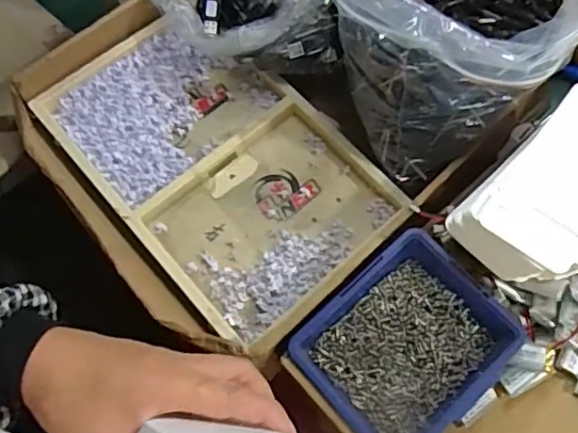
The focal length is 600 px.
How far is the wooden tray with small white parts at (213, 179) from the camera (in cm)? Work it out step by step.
Opposite edges: (68, 41), (326, 299)
Actual size ≈ 33.9 cm
Size in the image = √((326 − 68)² + (299 − 41)²) = 365 px
Distance from the camera = focal length × actual size ÷ size in the image = 600 × 33.9 ÷ 365 = 55.7 cm
